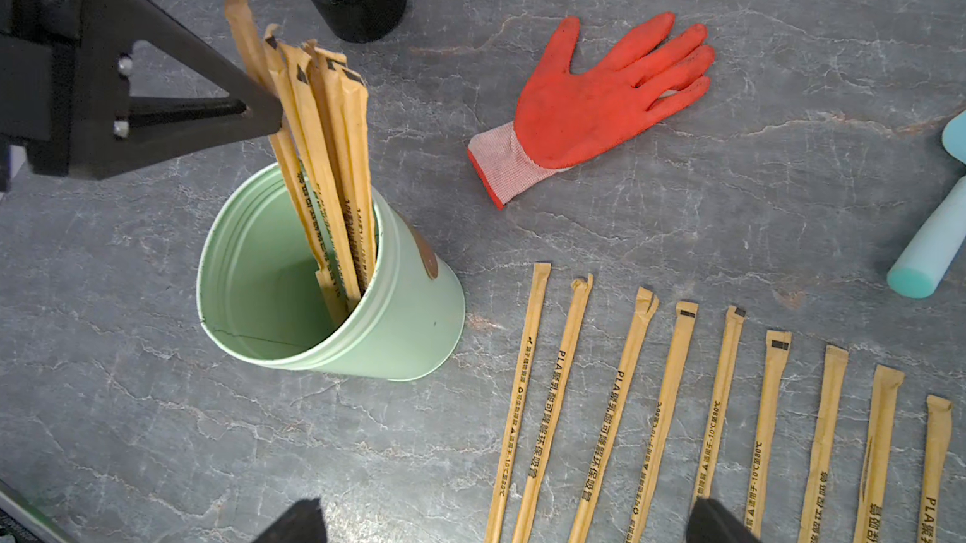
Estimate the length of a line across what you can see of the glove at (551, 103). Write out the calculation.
Real span ≈ 21.9 cm
Edge pixels: (467, 149), (697, 24)
Span in pixels = √((697 − 467)² + (149 − 24)²) = 262 px
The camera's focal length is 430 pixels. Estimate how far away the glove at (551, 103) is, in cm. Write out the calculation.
Distance = focal length × real span ÷ span in pixels = 430 × 21.9 ÷ 262 = 35.9 cm
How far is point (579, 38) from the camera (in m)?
0.400
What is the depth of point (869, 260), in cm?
31.3
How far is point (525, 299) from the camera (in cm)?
35.0
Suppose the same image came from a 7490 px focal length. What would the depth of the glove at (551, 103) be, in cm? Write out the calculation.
Distance = focal length × real span ÷ span in pixels = 7490 × 21.9 ÷ 262 = 626.1 cm
